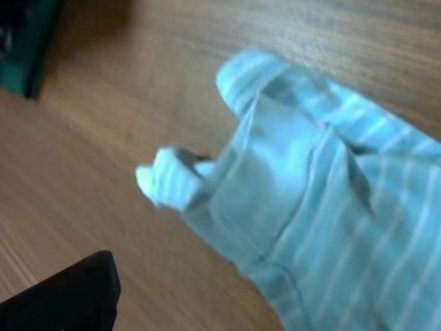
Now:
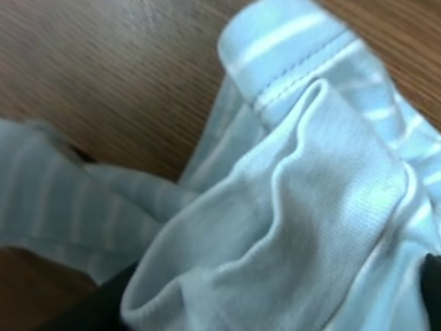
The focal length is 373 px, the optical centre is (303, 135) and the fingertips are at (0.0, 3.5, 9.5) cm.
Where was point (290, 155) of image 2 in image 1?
[248, 134]
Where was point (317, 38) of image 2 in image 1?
[257, 71]
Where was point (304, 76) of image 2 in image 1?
[255, 89]
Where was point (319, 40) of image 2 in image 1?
[258, 72]
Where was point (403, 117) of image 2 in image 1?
[339, 98]
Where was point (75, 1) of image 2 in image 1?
[192, 80]
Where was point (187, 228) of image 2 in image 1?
[211, 181]
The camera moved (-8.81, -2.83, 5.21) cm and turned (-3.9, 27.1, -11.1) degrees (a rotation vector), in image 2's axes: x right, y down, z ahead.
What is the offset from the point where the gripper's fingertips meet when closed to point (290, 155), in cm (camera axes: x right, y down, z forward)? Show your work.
Match in image 1: (248, 134)
Lens distortion: small
Without the rotation = (248, 134) rotated by (3.9, -27.1, 11.1) degrees = (42, 72)
Shift in x = 42 - 290 = -248 px
Pixels from centre = 42 - 303 = -261 px
Depth = (focal length * move right - pixels from centre * move ahead) / shift = (373 * (-8.81) - (-261) * 5.21) / (-248) = (-3286.13 - (-1359.81)) / (-248) = -1926.32 / (-248) = 7.8 cm
Right of the camera = (x - centre x) * depth / focal length = (290 - 303) * 7.8 / 373 = -0.3 cm
Down from the camera = (y - centre y) * depth / focal length = (155 - 135) * 7.8 / 373 = 0.4 cm
Offset = (right, down, depth) - fingertips = (-0.3, 0.4, 7.8) - (0.0, 3.5, 9.5) = (-0.3, -3.1, -1.7) cm
If I closed now, would that point be between the fingertips? no
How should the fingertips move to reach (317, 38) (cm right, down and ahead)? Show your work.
Match in image 1: (257, 71)
Lens distortion: small
Without the rotation = (257, 71) rotated by (3.9, -27.1, 11.1) degrees = (69, 0)
Shift in x = 69 - 317 = -248 px
Pixels from centre = 69 - 303 = -234 px
Depth = (focal length * move right - pixels from centre * move ahead) / shift = (373 * (-8.81) - (-234) * 5.21) / (-248) = (-3286.13 - (-1219.14)) / (-248) = -2066.99 / (-248) = 8.3 cm
Right of the camera = (x - centre x) * depth / focal length = (317 - 303) * 8.3 / 373 = 0.3 cm
Down from the camera = (y - centre y) * depth / focal length = (38 - 135) * 8.3 / 373 = -2.2 cm
Offset = (right, down, depth) - fingertips = (0.3, -2.2, 8.3) - (0.0, 3.5, 9.5) = (0.3, -5.7, -1.2) cm
If I closed now, would that point be between the fingertips? no
